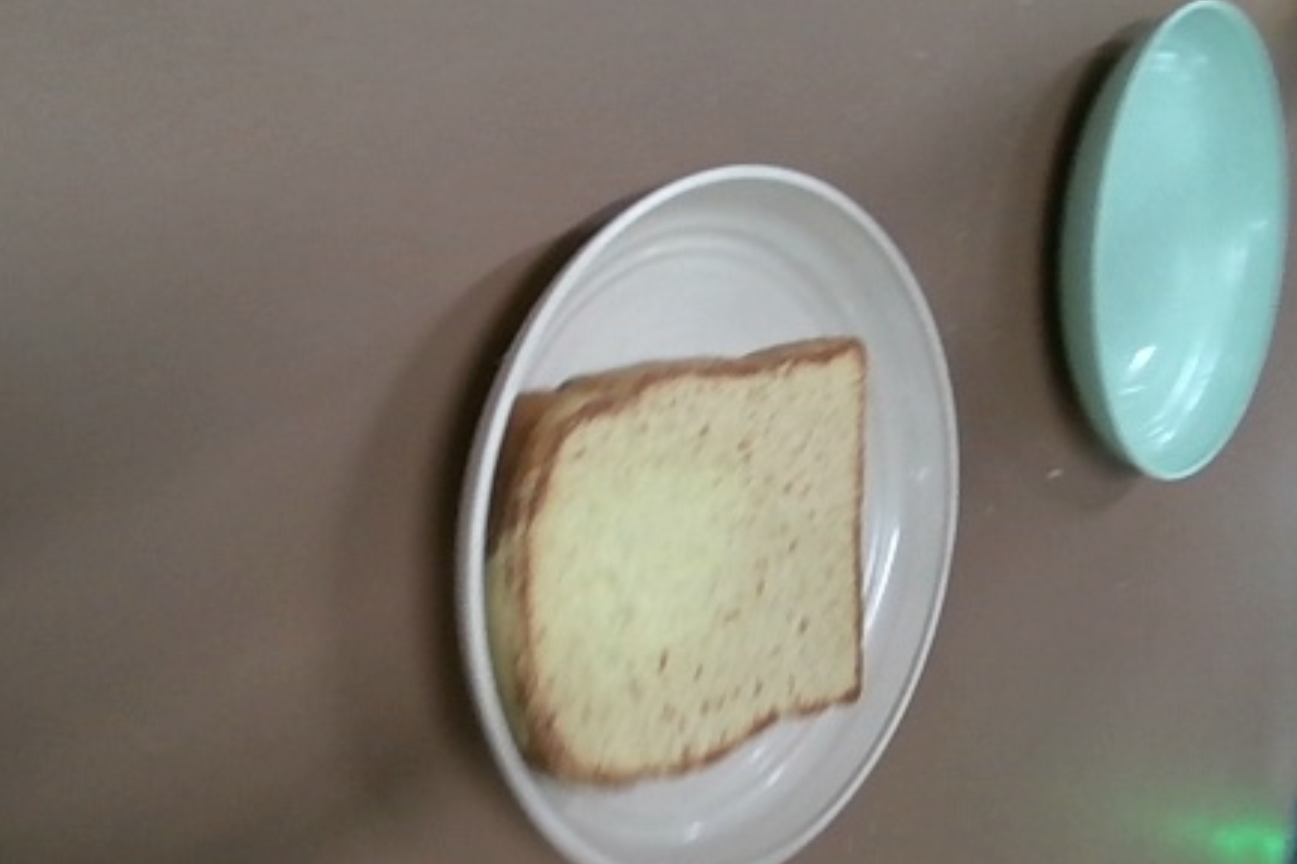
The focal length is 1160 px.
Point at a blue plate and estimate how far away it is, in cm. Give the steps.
Position in the image: (1181, 177)
Endpoints: (1174, 13), (1174, 476)
Size in pixels = 476 - 13 = 463 px
True size ≈ 19.4 cm
Distance = focal length * true size / size in pixels = 1160 * 19.4 / 463 = 48.6 cm
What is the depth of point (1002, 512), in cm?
46.5
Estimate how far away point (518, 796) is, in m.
0.281
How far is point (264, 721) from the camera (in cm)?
25.3
